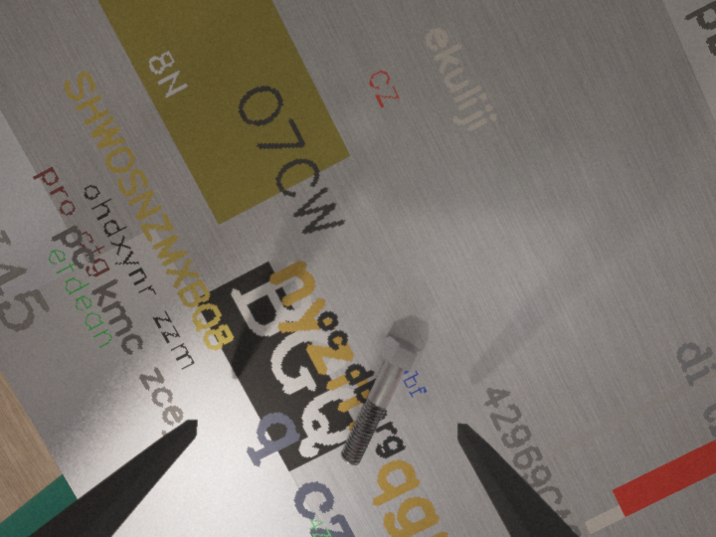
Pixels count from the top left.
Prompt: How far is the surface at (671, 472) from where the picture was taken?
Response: 7.2 in.

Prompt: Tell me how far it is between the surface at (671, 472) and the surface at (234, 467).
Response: 8.2 in.

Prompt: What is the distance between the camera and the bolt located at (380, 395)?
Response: 6.5 in.

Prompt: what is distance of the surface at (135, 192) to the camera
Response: 6.7 in.

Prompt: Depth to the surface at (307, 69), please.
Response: 6.6 in.

